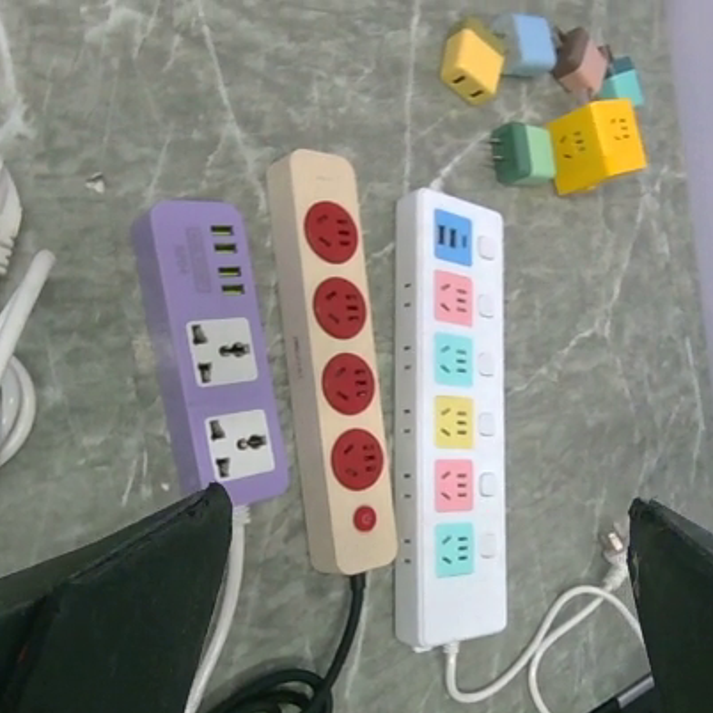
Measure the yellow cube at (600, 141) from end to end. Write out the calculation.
True size ≈ 7.2 cm
Edge pixels: (555, 155), (639, 131)
Size in pixels = √((639 - 555)² + (155 - 131)²) = 87 px
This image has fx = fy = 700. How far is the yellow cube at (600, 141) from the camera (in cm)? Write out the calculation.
Distance from the camera = focal length · true size / size in pixels = 700 · 7.2 / 87 = 57.9 cm
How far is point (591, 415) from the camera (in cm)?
61.2
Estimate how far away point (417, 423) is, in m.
0.45
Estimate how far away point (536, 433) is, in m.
0.56
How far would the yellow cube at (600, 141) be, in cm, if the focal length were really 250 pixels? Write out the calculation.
Distance from the camera = focal length · true size / size in pixels = 250 · 7.2 / 87 = 20.7 cm
